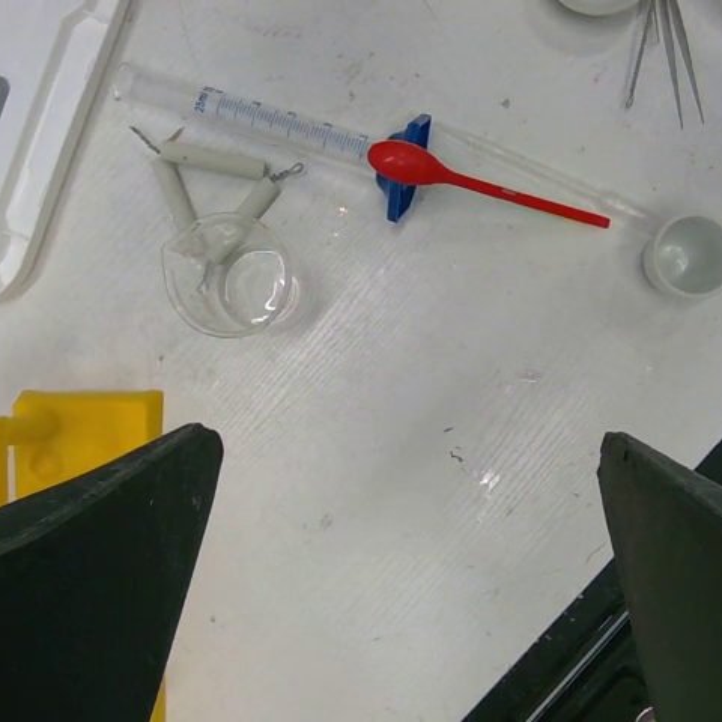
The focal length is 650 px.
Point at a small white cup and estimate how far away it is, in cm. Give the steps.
Position in the image: (691, 251)
Edges: (661, 229), (721, 290)
Apparent size = sqrt((721 - 661)^2 + (290 - 229)^2) = 86 px
Actual size ≈ 4.6 cm
Depth = focal length * actual size / apparent size = 650 * 4.6 / 86 = 34.8 cm
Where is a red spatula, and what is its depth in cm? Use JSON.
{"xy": [402, 161], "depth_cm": 30.7}
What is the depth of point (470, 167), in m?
0.37
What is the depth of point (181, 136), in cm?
36.0
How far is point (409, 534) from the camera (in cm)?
37.5
